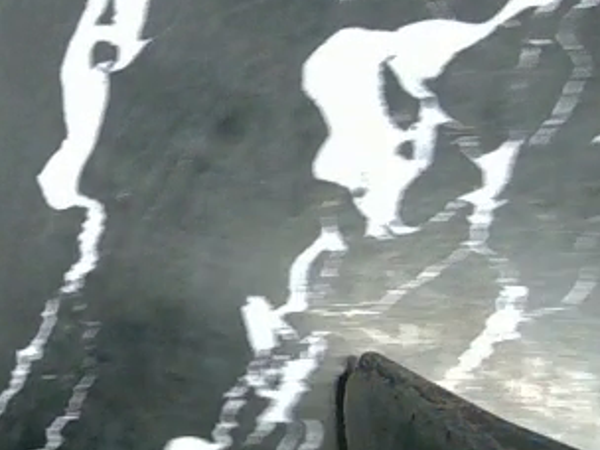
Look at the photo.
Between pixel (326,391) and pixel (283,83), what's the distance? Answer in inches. Roughly 2.3 in in a straight line.
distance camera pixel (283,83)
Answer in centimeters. The camera is 16.8 cm from pixel (283,83).
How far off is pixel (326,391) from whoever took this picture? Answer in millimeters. 158 mm or so.
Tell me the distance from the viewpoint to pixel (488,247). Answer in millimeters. 164 mm from the camera.
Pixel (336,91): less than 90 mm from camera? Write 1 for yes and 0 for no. 0
